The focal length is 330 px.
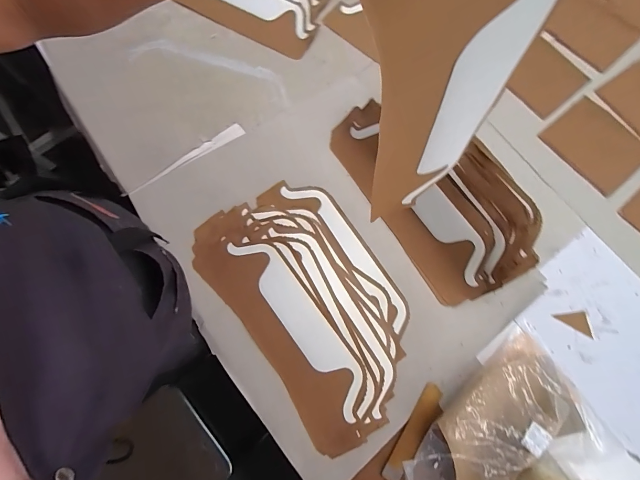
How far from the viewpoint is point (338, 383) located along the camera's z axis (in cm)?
57.5

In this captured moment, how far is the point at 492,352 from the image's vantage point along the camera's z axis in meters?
0.595

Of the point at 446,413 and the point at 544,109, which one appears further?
the point at 544,109

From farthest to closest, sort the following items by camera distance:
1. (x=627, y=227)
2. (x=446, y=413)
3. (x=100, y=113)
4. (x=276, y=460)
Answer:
(x=276, y=460), (x=100, y=113), (x=627, y=227), (x=446, y=413)

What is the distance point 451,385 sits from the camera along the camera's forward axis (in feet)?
1.929

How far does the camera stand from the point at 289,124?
0.692 meters

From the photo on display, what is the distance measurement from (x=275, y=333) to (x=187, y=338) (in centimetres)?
15.2

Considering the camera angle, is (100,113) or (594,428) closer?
(594,428)

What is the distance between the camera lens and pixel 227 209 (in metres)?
0.670

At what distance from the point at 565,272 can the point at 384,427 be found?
0.446m

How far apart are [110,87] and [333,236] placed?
2.006 feet

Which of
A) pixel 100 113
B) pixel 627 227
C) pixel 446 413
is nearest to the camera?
pixel 446 413

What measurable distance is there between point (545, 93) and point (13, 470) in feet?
3.117

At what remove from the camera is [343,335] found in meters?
0.591

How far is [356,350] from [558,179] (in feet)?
1.742

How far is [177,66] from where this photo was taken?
0.755 m

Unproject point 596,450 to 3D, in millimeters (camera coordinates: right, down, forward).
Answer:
(460, 352, 552)

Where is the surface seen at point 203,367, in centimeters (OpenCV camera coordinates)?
(-34.2, 37.4, 97.1)

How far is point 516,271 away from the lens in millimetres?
594

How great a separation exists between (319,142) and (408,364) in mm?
463

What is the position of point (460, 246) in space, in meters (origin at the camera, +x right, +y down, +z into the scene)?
(0.253, 0.012, 0.598)

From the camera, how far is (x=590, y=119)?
0.707 meters
